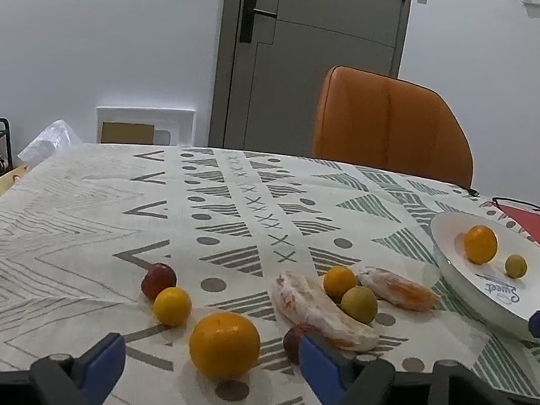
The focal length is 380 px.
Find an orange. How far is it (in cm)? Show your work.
Pixel: (224, 342)
Edges: (189, 346), (260, 346)
Apparent size = 260 - 189 = 71 px
Real size ≈ 3.7 cm
Distance from the camera = focal length × real size / apparent size = 380 × 3.7 / 71 = 19.8 cm
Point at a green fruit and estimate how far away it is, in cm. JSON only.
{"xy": [359, 304], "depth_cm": 24.4}
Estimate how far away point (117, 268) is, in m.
0.269
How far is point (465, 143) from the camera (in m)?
0.768
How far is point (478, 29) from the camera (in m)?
0.950
